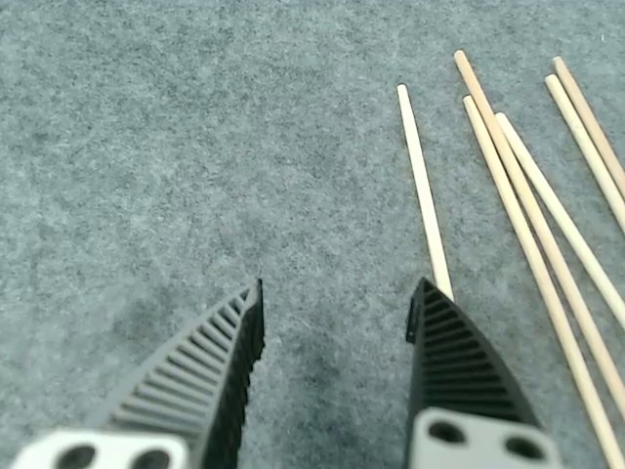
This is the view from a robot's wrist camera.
Seen from the camera, the spot at 220,283 lies further off than the spot at 244,341 by about 52 mm.
Seen from the camera, the spot at 439,25 lies further off than the loose chopstick seen at 421,187 by about 46 mm.
The camera sees the spot at 522,265 at a depth of 182 mm.
Of the spot at 49,39 and the spot at 223,288, nearest the camera position is the spot at 223,288.
In this image, the depth of the spot at 167,190 is roughly 173 mm.
The segment joining the loose chopstick seen at 421,187 and the spot at 49,39 has a length of 174 mm.
